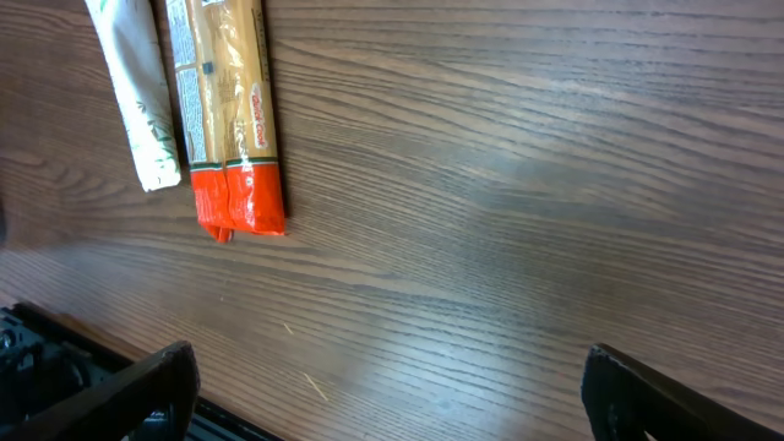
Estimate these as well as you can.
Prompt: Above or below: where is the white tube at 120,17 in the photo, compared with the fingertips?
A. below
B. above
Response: B

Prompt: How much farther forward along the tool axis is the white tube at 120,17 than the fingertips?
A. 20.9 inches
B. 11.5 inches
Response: B

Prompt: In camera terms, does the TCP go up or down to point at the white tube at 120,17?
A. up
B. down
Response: A

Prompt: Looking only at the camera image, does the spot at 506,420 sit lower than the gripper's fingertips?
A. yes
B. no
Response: A

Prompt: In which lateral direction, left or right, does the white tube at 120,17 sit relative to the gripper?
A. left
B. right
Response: A

